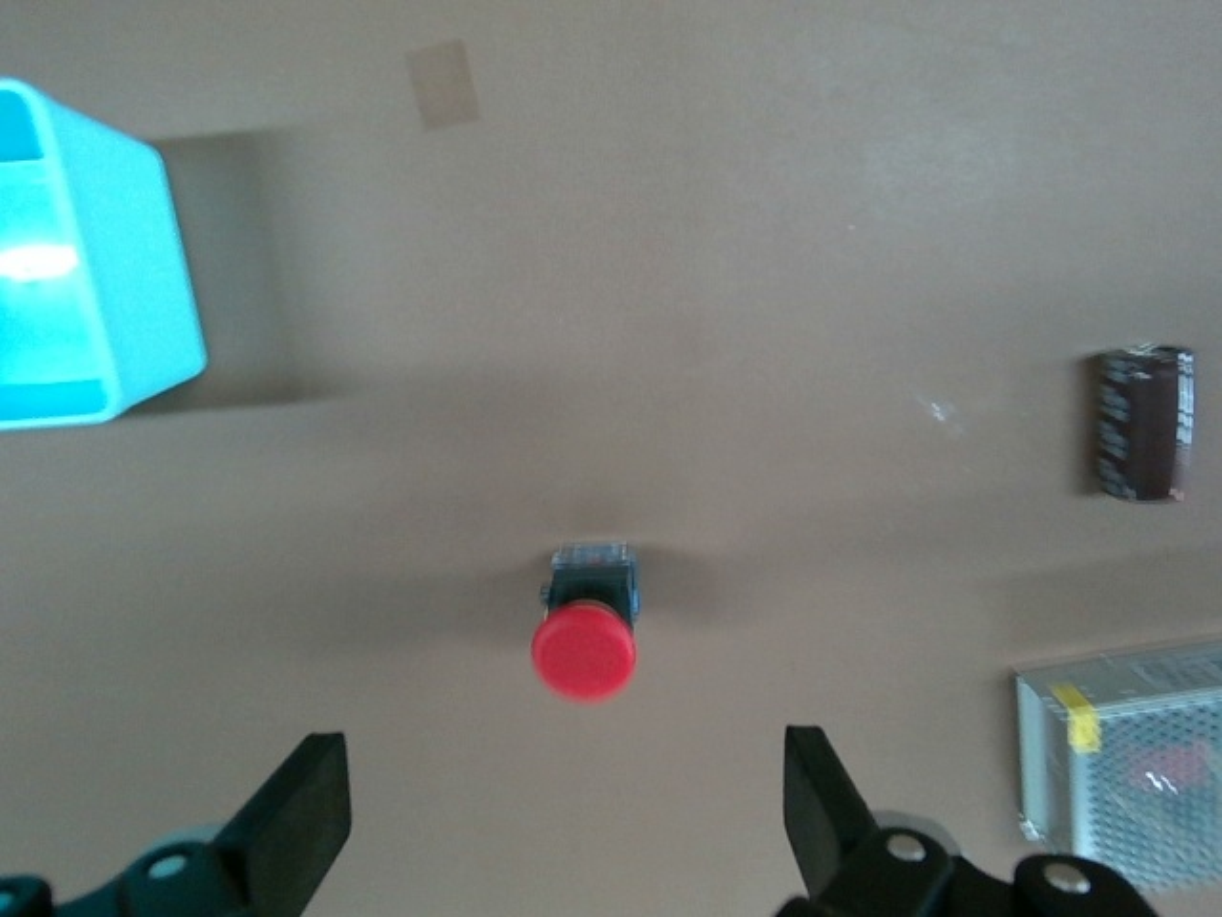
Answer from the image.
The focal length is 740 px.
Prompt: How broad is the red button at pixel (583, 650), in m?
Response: 0.039 m

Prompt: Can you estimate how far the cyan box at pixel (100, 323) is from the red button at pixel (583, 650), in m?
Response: 0.201 m

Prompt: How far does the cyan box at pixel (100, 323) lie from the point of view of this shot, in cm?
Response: 24.9 cm

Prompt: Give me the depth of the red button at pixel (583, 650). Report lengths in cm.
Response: 27.0 cm

